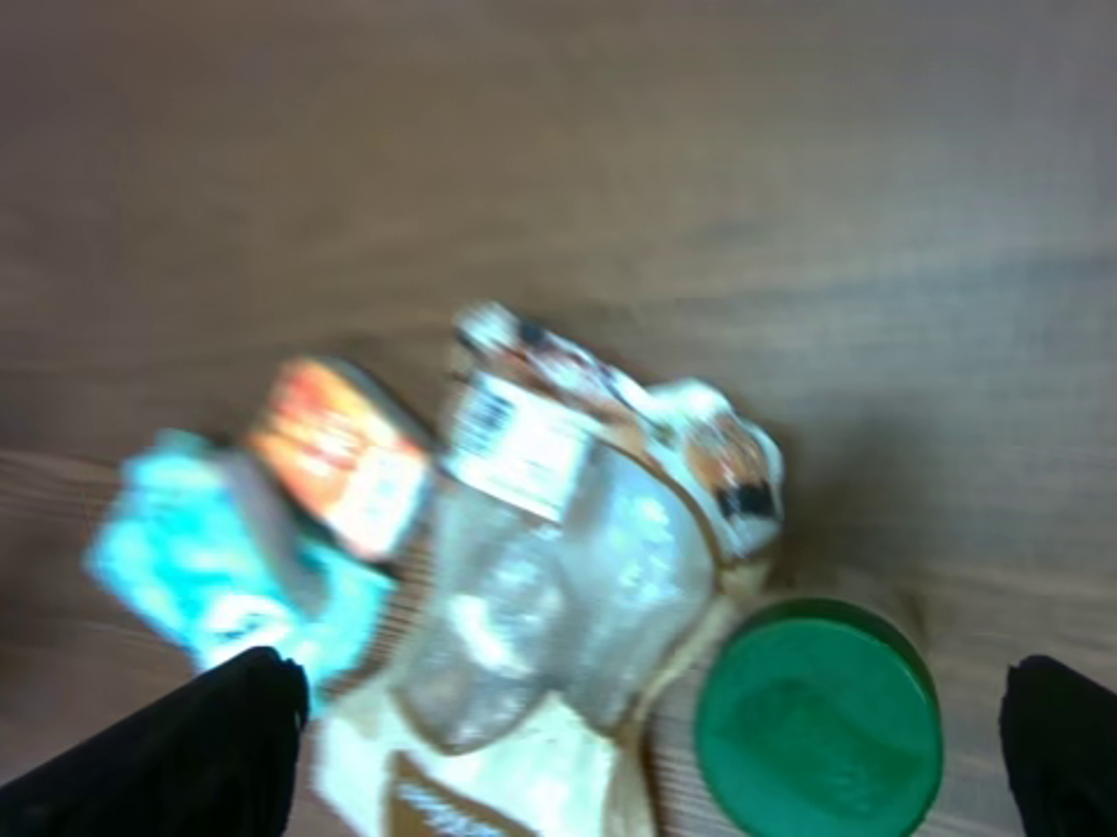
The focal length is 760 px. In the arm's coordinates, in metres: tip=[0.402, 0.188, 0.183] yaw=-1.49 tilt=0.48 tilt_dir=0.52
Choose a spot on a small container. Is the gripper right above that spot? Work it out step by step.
Small container: pixel (817, 712)
Where the gripper would land: (776, 518)
Offset right in the picture ≈ 0.016 m
Offset up in the picture ≈ -0.043 m
Picture right, in the arm's axes = (cos(yaw), sin(yaw)) = (cos(-1.49), sin(-1.49)) = (0.081, -0.997)
Picture up, in the arm's axes = (-sin(yaw), cos(yaw)) = (0.997, 0.081)
Move = offset right × picture right + offset up × picture up = 0.016 × (0.081, -0.997) + (-0.043) × (0.997, 0.081) = (-0.042, -0.019) m
Target = tip + move = (0.402, 0.188) + (-0.042, -0.019) = (0.360, 0.169) m
Distance to move = √((-0.042)² + (-0.019)²) = 0.046 m
Lined up (within 0.02 m)? 0.046 ≥ 0.02, so no
